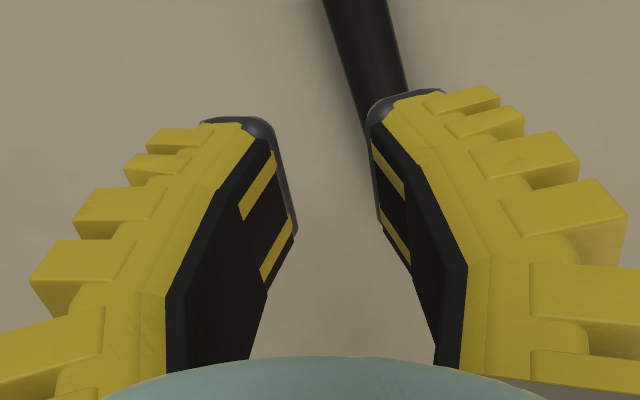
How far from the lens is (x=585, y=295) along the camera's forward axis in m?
0.067

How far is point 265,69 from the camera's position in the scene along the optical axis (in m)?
0.188

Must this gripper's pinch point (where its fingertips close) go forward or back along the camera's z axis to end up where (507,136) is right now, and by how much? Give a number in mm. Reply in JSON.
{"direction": "back", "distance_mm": 18}

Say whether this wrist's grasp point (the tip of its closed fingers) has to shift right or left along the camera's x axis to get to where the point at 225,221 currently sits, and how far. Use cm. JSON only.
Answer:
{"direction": "left", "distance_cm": 1.8}

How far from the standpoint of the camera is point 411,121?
4.09 inches

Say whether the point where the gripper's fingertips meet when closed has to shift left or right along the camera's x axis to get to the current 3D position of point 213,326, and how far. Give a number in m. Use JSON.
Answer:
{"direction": "left", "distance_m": 0.019}

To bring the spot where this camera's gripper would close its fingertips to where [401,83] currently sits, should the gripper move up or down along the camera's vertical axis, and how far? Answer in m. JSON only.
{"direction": "up", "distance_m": 0.035}

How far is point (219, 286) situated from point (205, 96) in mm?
115

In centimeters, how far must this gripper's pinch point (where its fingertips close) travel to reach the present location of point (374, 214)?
11.1

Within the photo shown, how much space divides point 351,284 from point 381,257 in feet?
0.069

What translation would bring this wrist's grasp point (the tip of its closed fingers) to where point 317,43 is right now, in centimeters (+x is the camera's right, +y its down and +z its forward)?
(-0.3, -4.9, 6.4)

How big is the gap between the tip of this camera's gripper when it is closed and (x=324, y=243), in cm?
12.1

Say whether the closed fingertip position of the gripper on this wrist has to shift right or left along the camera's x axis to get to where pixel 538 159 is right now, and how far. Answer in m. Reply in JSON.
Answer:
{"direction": "right", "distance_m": 0.032}

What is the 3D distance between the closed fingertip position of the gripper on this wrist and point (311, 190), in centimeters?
10.2

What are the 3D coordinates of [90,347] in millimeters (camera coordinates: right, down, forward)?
(-30, 19, 73)

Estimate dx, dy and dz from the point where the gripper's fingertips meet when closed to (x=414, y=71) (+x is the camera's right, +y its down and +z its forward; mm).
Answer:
(29, -42, 70)

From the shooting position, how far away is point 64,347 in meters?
0.074

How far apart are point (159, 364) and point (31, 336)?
0.019m

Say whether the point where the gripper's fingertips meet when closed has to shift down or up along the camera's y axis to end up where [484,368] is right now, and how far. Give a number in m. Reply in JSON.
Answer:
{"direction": "down", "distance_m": 0.020}

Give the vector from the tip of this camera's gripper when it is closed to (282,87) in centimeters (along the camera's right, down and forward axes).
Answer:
(-1.5, -3.7, 7.4)
